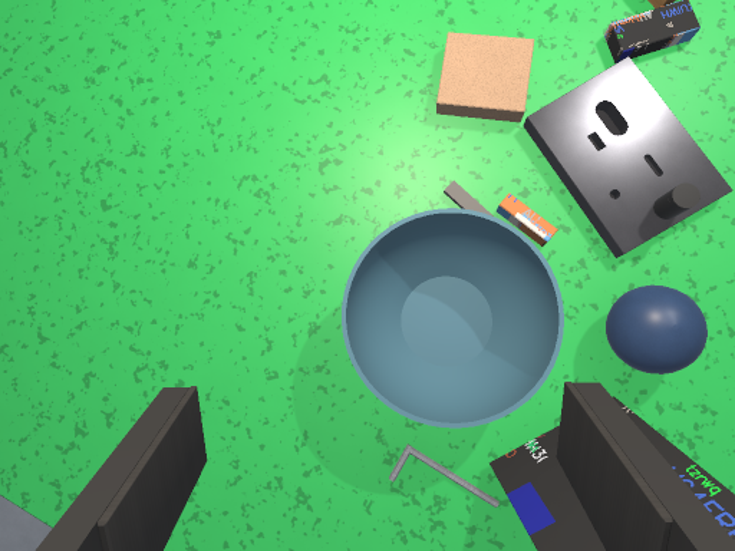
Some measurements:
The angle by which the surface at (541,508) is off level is 65°.
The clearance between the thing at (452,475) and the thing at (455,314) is 5 cm.
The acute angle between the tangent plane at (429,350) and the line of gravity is 90°.
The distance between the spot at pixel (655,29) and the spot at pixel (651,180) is 13 cm.
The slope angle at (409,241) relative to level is 67°.
